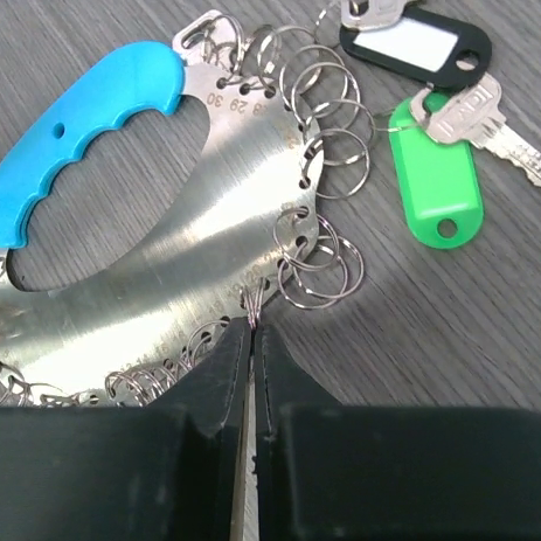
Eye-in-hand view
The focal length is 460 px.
If a caption for this image read 'the blue segment is on the left, the small silver key at [470, 117] is on the right', would the caption contain an error?
no

If my eyes are on the blue segment and I'm where the camera is, should I glance left or right to spot the black-tagged key at [436, 49]?
right

Because of the green-tagged key at [441, 195], which side of the frame is the safe lane, right or left?
left

